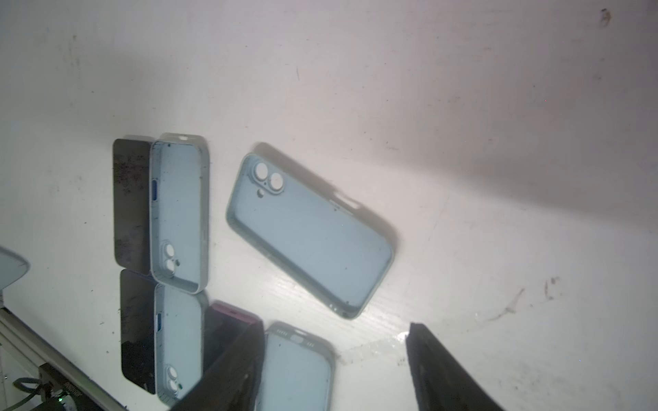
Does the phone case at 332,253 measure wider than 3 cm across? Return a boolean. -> True
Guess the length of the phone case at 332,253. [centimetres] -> 15.6
